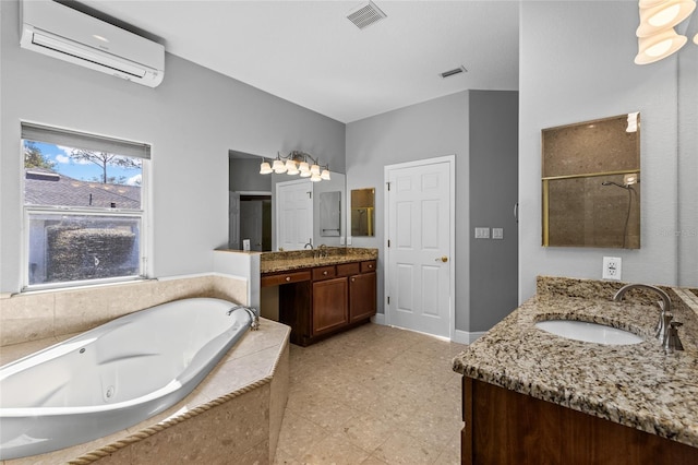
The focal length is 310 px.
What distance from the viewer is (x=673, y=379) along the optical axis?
2.48 feet

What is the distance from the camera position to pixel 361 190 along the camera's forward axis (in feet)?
13.4

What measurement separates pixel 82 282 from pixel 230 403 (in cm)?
166

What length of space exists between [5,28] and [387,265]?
11.8 feet

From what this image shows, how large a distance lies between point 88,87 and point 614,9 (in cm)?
315

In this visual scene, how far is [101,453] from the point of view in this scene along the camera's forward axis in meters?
1.01

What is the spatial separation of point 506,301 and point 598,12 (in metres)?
2.53

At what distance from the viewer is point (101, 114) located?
7.32ft

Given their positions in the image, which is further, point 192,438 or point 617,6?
point 617,6

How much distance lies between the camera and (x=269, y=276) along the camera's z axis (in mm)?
2779

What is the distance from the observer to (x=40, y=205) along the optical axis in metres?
2.03

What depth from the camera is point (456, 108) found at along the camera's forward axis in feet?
10.9

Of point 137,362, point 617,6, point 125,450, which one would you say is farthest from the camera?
point 137,362

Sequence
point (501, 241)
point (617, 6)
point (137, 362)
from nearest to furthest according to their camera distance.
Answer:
point (617, 6), point (137, 362), point (501, 241)

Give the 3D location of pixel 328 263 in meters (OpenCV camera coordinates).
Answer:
(-0.21, 0.33, 3.30)

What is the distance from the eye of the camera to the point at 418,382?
8.03 feet

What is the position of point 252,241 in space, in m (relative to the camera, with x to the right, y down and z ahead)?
(-0.99, 0.09, 3.19)

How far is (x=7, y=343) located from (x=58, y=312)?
260 millimetres

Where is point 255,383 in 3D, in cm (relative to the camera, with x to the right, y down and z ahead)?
(-43, 70, 145)

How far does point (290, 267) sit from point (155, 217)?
1181mm

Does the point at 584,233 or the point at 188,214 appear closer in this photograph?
the point at 584,233

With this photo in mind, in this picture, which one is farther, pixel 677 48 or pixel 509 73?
pixel 509 73

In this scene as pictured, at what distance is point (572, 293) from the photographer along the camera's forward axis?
1.54 metres
